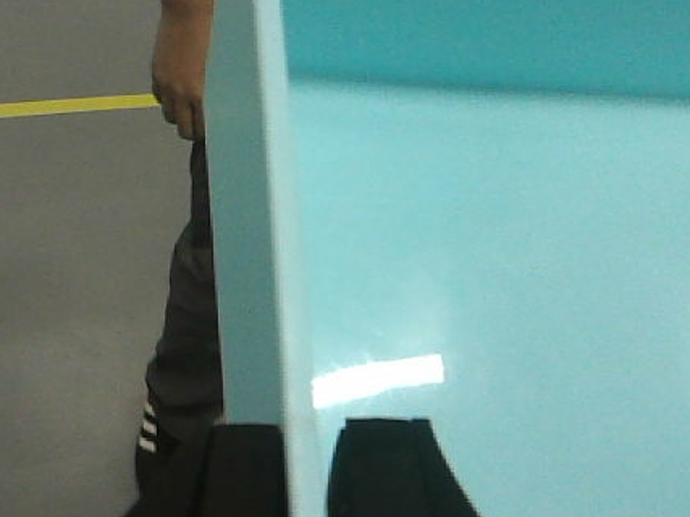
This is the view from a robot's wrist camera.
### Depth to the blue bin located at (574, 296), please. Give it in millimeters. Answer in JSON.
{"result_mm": 236}

